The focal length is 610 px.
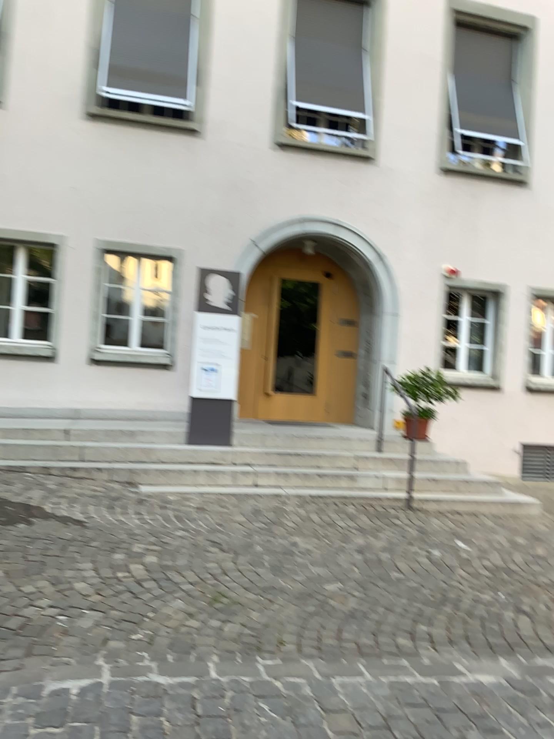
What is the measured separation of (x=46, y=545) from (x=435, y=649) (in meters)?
2.52

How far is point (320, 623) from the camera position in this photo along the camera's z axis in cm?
331

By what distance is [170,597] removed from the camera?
3.48 metres

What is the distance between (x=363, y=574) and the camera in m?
4.10

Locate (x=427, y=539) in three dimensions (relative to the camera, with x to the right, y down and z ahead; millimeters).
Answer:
(1209, 1425, 4914)

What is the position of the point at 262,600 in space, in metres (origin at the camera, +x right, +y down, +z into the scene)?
(-0.08, 1.38, 3.56)

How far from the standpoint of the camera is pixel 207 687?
2553 mm

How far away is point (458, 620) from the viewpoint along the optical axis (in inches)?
138

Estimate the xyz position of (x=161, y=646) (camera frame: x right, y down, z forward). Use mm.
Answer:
(-542, 1351, 2914)

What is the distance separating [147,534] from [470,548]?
2492 millimetres

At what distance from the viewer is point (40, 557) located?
152 inches

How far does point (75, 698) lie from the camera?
2387 millimetres

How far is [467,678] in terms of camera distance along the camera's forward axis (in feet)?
9.25

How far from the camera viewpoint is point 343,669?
2811mm
